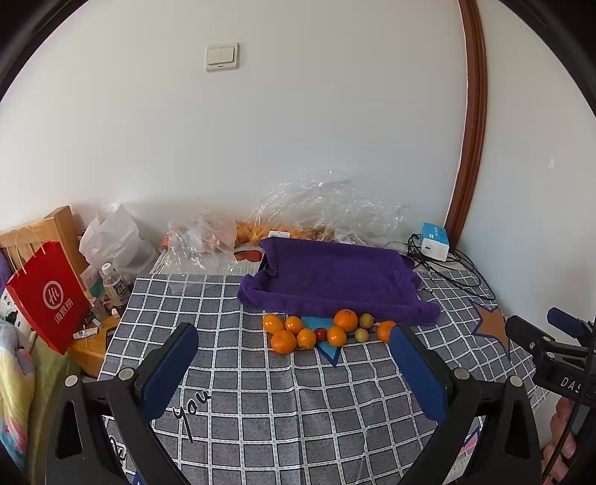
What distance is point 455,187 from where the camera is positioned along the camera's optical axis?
0.645 m

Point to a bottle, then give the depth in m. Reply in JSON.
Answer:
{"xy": [115, 285], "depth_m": 0.444}

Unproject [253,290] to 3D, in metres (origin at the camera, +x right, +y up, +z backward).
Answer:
(-0.073, -0.056, -0.407)

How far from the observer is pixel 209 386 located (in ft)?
0.916

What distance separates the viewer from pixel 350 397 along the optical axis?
0.282 m

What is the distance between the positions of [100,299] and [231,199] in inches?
21.56

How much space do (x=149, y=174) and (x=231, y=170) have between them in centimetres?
26.6

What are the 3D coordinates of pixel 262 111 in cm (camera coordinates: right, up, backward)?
(-8.5, 38.8, -51.1)

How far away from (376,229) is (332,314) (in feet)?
1.125

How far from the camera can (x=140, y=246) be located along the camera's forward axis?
1.886 feet

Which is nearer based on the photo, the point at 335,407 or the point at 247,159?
the point at 335,407

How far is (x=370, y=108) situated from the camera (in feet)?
1.703

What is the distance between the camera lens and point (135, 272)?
1.821 ft

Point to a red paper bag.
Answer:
(48,299)

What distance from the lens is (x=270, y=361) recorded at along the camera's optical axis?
0.329m

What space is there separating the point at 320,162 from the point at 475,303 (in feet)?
1.840

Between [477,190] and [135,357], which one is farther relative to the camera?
[477,190]

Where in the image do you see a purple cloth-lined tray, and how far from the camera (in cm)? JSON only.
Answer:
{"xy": [335, 278], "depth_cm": 50.1}

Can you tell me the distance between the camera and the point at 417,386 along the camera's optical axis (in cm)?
7.4

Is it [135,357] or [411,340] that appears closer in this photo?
[411,340]
